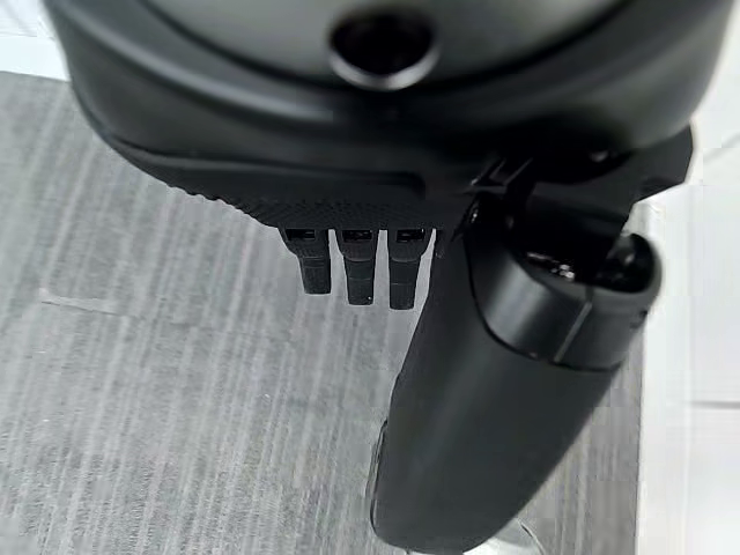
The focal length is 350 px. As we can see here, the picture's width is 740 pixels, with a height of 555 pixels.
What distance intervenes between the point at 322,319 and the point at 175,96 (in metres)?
0.548

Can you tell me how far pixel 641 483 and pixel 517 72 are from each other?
0.755 meters

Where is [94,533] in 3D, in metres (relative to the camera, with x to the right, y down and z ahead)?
(-0.430, 0.354, 0.506)

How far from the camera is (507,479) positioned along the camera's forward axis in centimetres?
7.7

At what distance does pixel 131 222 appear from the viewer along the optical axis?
1.892 feet

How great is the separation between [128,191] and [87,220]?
0.258 ft

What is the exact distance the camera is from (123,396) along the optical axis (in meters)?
0.533

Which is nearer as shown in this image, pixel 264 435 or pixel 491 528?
pixel 491 528

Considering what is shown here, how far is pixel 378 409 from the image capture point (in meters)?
0.571

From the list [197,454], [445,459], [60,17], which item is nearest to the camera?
[60,17]

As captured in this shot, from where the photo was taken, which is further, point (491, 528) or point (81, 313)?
point (81, 313)

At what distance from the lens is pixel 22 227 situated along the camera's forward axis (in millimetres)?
558

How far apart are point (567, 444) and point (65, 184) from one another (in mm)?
789

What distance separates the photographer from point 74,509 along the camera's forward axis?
1.650 feet

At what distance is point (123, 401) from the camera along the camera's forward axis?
531 mm

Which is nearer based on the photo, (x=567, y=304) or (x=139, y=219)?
(x=567, y=304)

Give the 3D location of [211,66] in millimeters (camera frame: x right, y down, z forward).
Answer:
(-24, -31, 48)

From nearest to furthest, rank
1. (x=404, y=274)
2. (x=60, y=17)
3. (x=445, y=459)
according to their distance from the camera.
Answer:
(x=60, y=17)
(x=445, y=459)
(x=404, y=274)

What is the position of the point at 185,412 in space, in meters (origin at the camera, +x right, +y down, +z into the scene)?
(-0.313, 0.186, 0.545)

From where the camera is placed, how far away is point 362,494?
552 mm

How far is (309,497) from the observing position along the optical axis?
1.782 ft

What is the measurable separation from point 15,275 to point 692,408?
1061 millimetres

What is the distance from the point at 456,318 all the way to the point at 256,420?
0.572 meters
